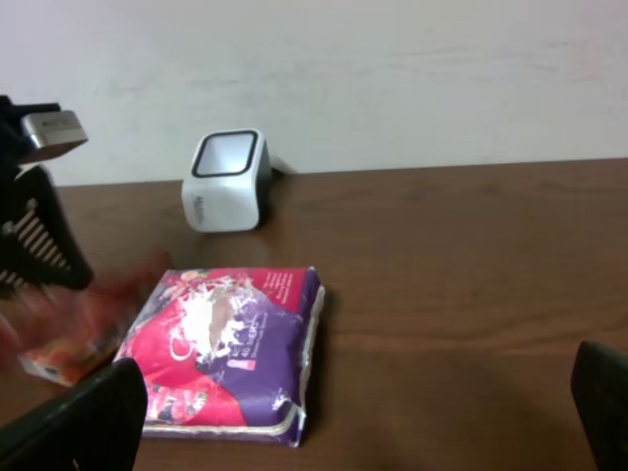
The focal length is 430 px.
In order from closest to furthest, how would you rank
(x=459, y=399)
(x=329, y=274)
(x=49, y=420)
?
(x=49, y=420)
(x=459, y=399)
(x=329, y=274)

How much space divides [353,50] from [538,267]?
1.098ft

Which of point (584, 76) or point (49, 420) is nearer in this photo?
point (49, 420)

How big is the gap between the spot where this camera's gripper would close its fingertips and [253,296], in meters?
0.21

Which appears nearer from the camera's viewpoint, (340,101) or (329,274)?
(329,274)

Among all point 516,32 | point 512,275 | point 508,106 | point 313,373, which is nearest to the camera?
point 313,373

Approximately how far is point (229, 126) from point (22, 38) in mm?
295

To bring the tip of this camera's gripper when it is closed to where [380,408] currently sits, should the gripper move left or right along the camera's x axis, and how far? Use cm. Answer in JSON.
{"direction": "right", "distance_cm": 3.6}

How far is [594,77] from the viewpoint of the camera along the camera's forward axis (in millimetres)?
478

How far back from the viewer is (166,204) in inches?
23.72

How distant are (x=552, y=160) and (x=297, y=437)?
0.49 meters

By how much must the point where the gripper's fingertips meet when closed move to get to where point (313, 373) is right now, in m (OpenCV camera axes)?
(-0.007, 0.066, 0.215)

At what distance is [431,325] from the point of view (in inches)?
13.01

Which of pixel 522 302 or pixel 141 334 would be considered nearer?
pixel 141 334

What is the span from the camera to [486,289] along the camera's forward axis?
0.35m

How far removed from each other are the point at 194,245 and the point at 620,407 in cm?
46.2

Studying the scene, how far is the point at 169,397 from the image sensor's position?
246mm

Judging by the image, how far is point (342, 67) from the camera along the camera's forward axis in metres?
0.53

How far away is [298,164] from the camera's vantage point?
0.61 meters

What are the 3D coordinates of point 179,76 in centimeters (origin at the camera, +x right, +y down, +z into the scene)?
(-17.8, -21.3, 58.2)

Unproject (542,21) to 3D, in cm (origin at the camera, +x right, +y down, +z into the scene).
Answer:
(26.1, -24.4, 46.0)

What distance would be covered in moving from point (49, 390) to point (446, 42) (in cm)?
52.3

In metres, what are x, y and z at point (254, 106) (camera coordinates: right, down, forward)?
(-0.079, -0.175, 0.583)

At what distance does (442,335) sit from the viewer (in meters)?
0.32

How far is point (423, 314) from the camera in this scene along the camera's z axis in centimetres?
34.2

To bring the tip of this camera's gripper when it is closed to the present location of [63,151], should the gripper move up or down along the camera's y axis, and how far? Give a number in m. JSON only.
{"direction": "up", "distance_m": 0.090}

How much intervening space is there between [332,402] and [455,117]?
1.319 feet
